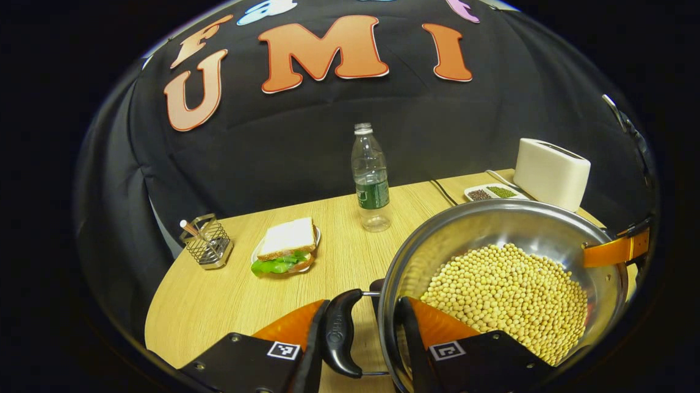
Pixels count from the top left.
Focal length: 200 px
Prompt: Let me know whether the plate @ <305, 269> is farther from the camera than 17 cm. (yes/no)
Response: yes

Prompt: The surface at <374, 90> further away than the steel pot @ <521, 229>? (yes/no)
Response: yes

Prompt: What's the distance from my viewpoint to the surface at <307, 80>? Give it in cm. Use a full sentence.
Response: The camera is separated from the surface at <307, 80> by 38 cm.

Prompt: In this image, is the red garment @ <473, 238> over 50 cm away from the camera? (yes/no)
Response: I can't answer that: there isn't a red garment in the photo.

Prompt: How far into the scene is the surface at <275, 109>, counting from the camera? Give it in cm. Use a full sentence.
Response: From the lens, the surface at <275, 109> is about 42 cm away.

